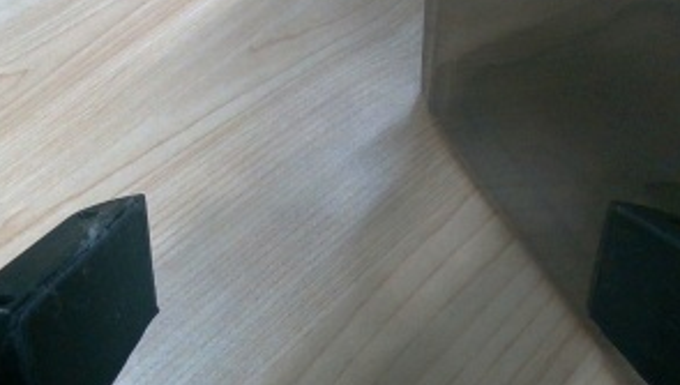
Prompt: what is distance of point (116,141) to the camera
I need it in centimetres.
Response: Approximately 17.5 centimetres.

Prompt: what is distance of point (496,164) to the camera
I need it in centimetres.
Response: Approximately 15.9 centimetres.

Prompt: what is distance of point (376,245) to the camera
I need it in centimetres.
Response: Approximately 15.6 centimetres.

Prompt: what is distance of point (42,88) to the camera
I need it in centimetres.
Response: Approximately 18.6 centimetres.

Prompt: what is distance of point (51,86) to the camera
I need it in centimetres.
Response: Approximately 18.7 centimetres.

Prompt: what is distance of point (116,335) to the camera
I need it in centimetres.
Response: Approximately 8.3 centimetres.

